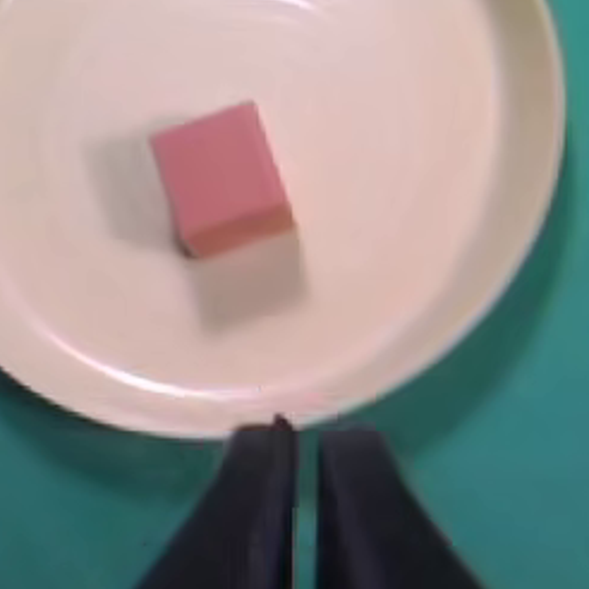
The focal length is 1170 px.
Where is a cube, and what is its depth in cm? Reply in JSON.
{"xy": [216, 164], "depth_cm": 32.9}
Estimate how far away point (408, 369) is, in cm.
32.6
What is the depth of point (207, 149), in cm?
33.0
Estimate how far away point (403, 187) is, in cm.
35.6
